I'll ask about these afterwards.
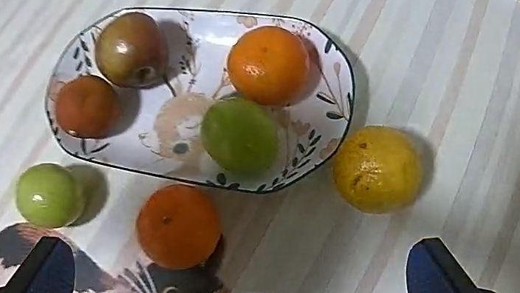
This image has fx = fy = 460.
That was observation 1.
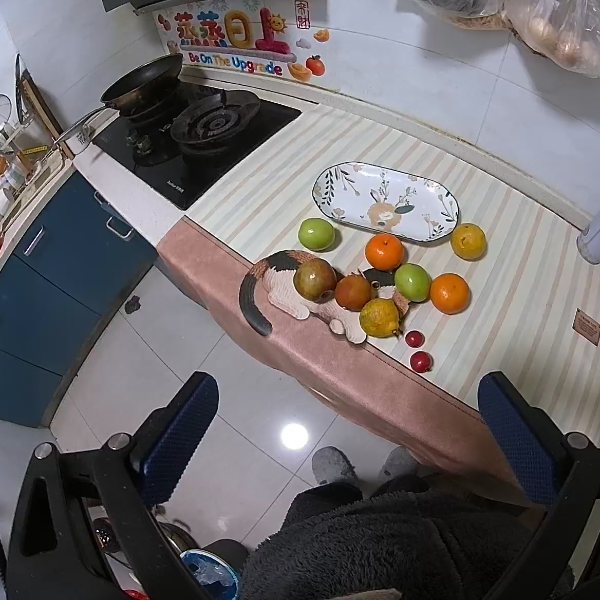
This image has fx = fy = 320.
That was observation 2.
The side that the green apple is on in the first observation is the left.
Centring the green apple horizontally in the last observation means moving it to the left.
